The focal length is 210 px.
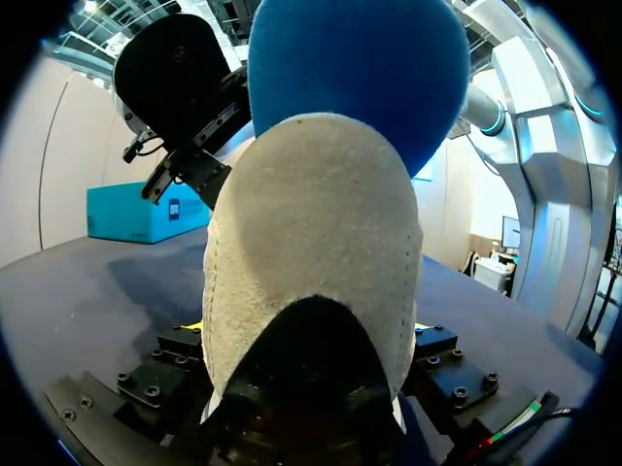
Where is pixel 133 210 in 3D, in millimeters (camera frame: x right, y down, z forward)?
(-396, -62, 335)

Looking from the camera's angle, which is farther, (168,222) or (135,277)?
(168,222)

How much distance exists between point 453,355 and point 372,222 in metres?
0.08

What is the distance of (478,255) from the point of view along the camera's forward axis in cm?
205.6

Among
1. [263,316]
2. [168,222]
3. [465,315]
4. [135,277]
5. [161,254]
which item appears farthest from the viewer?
[168,222]

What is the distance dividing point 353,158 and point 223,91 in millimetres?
104

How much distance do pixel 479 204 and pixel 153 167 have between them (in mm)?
4389

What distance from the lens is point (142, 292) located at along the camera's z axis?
168 millimetres

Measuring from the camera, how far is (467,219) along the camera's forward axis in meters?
2.32

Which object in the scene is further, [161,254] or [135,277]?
[161,254]

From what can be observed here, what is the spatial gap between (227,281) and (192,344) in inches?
1.67

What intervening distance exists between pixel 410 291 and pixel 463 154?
10.374ft

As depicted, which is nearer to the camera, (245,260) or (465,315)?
(245,260)

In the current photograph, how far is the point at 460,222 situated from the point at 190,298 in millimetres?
3054

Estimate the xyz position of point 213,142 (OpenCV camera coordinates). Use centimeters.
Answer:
(-6.4, -6.4, 11.7)

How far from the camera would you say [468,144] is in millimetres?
2111

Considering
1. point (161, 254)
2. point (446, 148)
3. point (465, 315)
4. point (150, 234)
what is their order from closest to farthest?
1. point (465, 315)
2. point (161, 254)
3. point (150, 234)
4. point (446, 148)

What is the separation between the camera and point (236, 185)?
60mm

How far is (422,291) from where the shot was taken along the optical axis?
0.786 feet

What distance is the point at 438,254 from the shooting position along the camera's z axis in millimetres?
2280

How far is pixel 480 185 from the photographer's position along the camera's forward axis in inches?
86.51

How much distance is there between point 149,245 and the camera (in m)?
0.35

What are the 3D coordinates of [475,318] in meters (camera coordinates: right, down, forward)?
(0.185, 0.090, 0.159)
